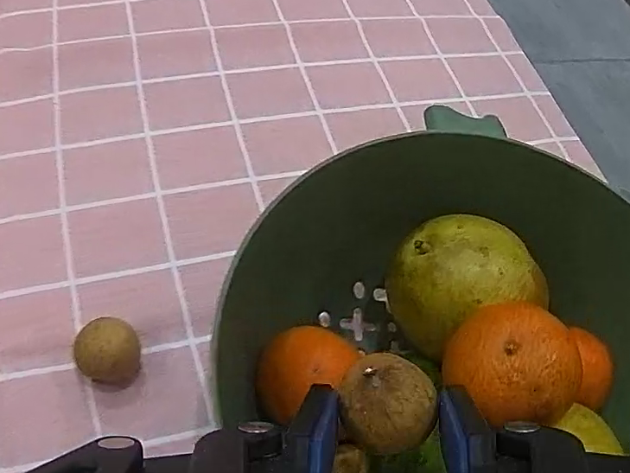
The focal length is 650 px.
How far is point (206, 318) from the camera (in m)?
0.265
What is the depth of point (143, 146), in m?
0.302
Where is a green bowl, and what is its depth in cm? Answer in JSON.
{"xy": [317, 250], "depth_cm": 23.1}
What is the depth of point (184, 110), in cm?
32.1
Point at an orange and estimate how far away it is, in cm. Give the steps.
Location: (510, 355)
Opposite edges: (466, 320), (566, 409)
Size in pixels = √((566 - 466)² + (409 - 320)²) = 134 px
Actual size ≈ 4.4 cm
Distance from the camera = focal length · actual size / size in pixels = 650 · 4.4 / 134 = 21.3 cm
